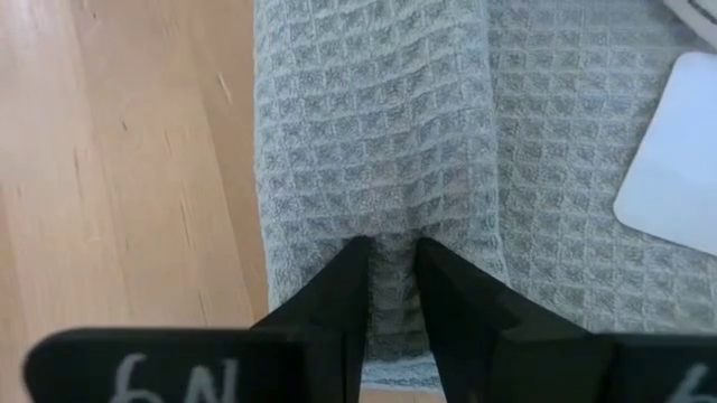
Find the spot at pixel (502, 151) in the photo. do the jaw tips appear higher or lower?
Lower
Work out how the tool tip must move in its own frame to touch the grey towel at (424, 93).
0.9 centimeters to the right, 4.8 centimeters up and 1.2 centimeters forward
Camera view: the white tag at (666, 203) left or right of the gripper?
Right
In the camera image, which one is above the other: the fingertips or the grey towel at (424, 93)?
The grey towel at (424, 93)
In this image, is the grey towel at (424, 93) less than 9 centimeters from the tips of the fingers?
Yes
